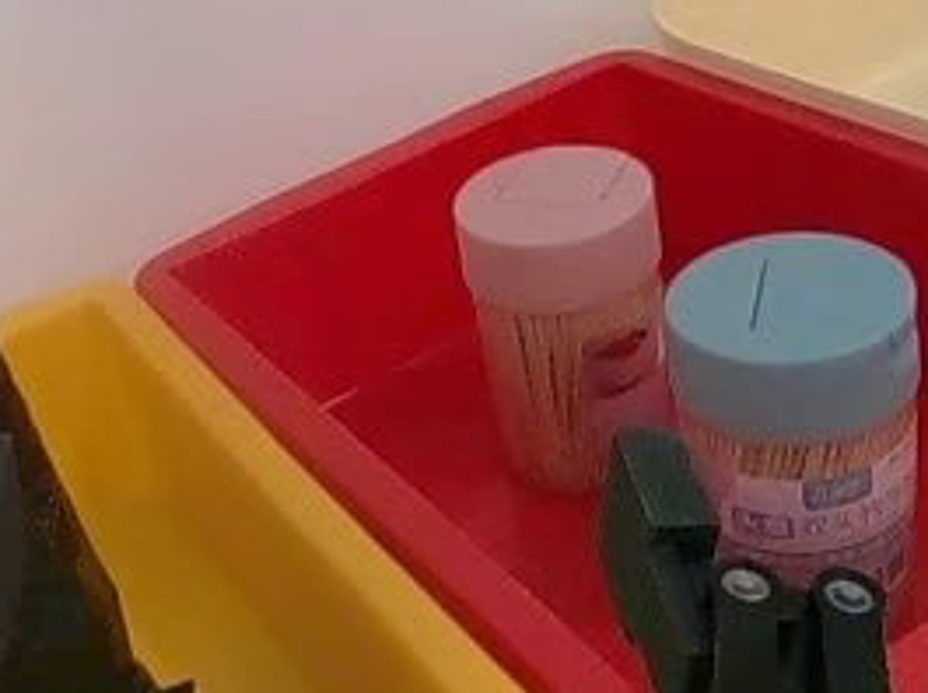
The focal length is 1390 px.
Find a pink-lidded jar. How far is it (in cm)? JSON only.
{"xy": [562, 218], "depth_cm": 33.2}
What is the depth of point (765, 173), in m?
0.385
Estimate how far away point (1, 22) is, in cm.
43.1
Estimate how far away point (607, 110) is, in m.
0.430
